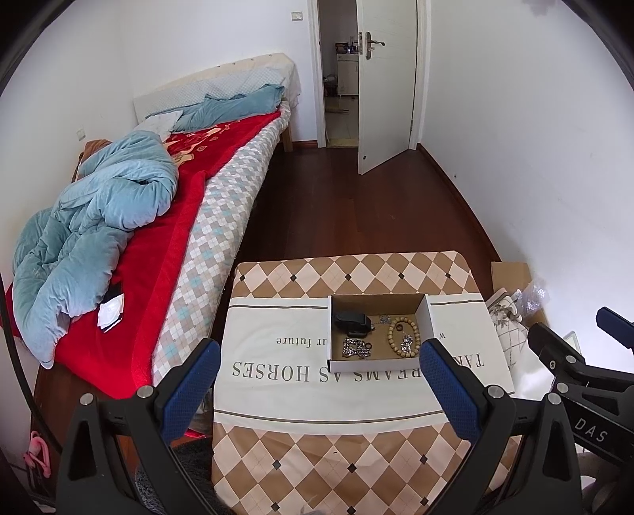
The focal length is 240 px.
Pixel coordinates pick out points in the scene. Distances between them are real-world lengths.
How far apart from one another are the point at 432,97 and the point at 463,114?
1.763ft

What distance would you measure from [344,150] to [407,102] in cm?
73.6

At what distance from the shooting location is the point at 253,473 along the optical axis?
0.28 m

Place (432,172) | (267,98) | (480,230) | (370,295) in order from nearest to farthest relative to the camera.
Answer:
(370,295) → (480,230) → (267,98) → (432,172)

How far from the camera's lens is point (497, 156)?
0.92 meters

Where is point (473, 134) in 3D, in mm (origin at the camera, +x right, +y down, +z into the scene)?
(935, -810, 1085)

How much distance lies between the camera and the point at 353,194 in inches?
60.18

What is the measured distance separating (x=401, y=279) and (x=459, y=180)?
1.33 m

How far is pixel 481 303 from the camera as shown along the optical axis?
465 millimetres

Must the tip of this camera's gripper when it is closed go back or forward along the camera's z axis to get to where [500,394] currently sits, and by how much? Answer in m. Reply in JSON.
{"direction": "back", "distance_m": 0.071}

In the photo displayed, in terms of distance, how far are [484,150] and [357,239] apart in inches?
36.55

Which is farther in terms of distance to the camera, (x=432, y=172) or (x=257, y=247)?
(x=432, y=172)

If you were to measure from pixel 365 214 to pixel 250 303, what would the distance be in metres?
1.06

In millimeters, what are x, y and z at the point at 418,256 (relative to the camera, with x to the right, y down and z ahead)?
(246, -31, 566)

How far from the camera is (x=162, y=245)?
56.9 cm

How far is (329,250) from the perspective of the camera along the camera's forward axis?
1.22 meters

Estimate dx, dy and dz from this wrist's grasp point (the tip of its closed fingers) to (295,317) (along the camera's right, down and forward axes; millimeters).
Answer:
(-46, 63, 348)

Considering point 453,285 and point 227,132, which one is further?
point 227,132

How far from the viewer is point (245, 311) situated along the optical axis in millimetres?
493

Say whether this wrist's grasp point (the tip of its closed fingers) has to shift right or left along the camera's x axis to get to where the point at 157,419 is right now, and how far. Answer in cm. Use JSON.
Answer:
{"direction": "left", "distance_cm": 5.4}

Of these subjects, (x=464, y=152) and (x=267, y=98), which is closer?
(x=464, y=152)

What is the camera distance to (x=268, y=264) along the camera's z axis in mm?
573

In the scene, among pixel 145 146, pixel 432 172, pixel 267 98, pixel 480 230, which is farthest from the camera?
pixel 432 172

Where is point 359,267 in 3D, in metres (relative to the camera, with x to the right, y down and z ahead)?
(0.094, -0.004, 0.553)

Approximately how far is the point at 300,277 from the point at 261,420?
0.32 metres

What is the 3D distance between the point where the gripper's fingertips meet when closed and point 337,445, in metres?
0.31

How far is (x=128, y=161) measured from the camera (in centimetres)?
61.0
